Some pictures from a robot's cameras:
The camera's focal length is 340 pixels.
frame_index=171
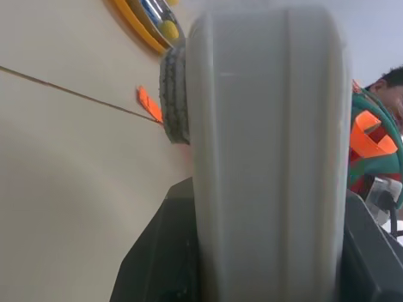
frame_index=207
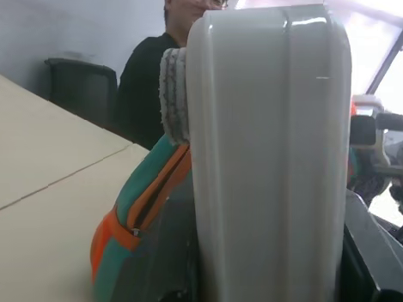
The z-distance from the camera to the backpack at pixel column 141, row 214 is 27.8 cm.
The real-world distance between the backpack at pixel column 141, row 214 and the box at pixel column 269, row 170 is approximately 23.4 cm.
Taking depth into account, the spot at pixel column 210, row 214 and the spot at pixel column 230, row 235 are 0.5 cm apart.
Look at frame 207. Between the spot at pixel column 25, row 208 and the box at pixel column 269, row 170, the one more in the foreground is the box at pixel column 269, row 170.
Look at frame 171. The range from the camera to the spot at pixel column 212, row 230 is 5.8 cm.
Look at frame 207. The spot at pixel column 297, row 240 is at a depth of 5.8 cm.
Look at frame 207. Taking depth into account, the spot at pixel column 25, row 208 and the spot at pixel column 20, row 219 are 2.1 cm apart.
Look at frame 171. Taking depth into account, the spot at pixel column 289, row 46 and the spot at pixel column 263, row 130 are 1.5 cm apart.
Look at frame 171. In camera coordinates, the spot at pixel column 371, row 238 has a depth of 5.9 cm.
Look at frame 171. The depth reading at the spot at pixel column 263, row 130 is 5.6 cm.
